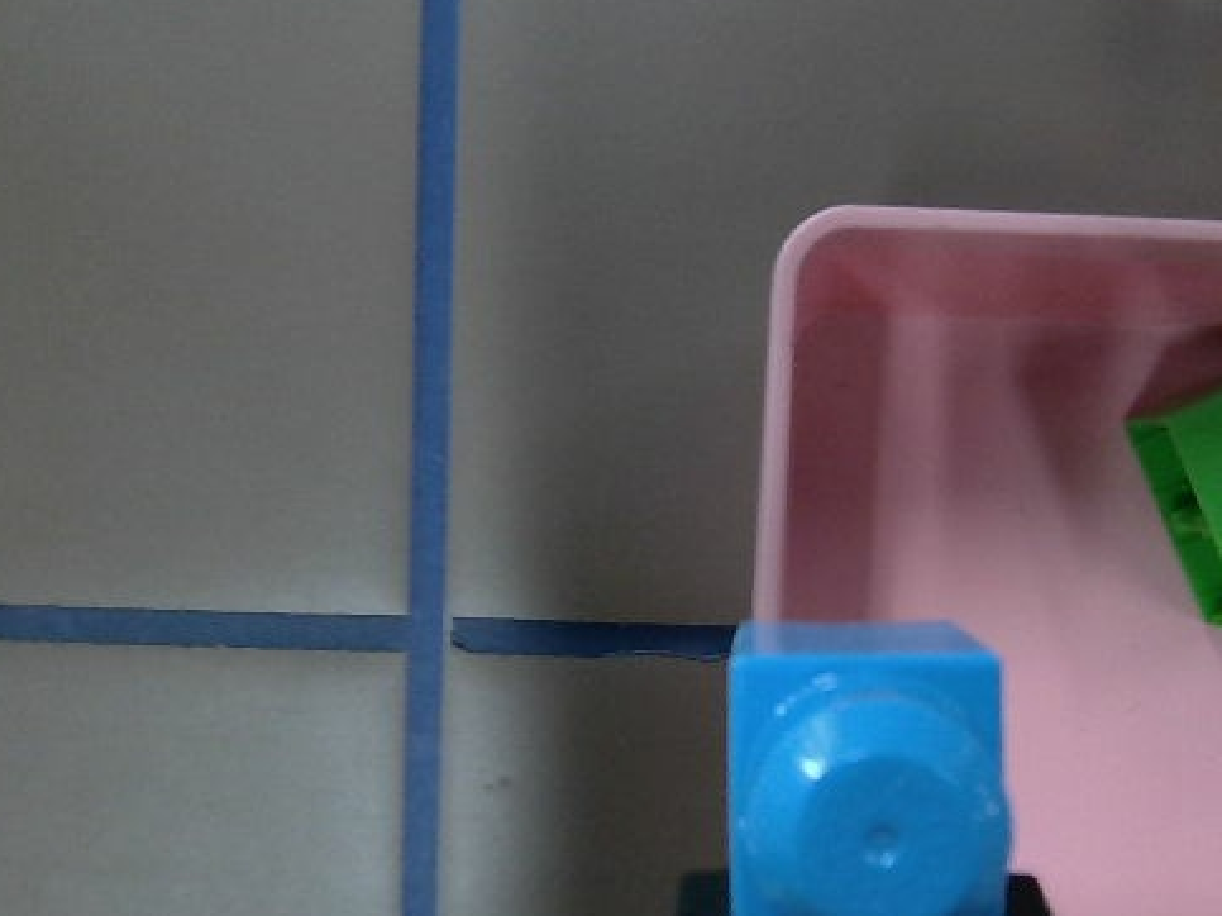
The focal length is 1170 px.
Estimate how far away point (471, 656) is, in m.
0.318
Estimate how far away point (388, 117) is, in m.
0.304
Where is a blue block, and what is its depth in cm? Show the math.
Pixel: (869, 800)
Edge pixels: (732, 869), (1005, 869)
Size in the image = 1005 − 732 = 273 px
Actual size ≈ 3.2 cm
Distance from the camera = focal length × actual size / size in the image = 1170 × 3.2 / 273 = 13.7 cm
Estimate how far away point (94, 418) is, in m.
0.308
